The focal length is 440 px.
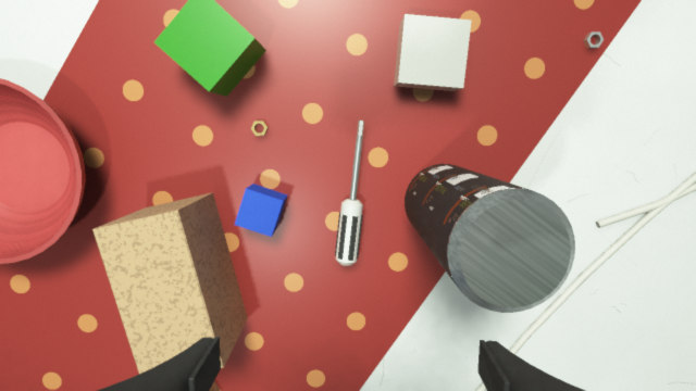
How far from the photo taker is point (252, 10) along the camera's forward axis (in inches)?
11.38

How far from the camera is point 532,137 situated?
0.999ft

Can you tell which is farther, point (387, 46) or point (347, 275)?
point (347, 275)

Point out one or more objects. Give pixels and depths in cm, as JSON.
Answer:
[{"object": "block", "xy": [432, 52], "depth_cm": 27.2}, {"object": "box", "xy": [172, 279], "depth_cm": 24.5}, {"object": "can", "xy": [492, 236], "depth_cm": 17.7}, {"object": "cube", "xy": [261, 210], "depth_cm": 28.4}, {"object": "screwdriver", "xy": [351, 212], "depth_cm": 29.5}, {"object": "nut", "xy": [264, 125], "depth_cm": 29.5}]

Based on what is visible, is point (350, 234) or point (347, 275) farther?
point (347, 275)

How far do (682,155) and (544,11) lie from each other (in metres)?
0.14

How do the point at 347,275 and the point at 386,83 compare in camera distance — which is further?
the point at 347,275

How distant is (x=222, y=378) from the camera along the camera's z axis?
328 mm

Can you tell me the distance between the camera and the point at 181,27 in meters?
0.25

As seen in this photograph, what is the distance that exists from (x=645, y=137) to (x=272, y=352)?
30.6cm

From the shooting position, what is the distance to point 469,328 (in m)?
0.33

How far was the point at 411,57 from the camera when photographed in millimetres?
272

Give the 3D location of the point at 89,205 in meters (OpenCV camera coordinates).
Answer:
(-0.180, 0.007, 0.307)

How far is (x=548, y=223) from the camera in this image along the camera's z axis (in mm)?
176

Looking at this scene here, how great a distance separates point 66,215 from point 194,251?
105mm

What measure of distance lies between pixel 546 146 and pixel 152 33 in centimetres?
27.7

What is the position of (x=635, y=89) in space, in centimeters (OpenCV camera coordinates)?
(19.6, -7.2, 30.1)

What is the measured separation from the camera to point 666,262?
0.32 m
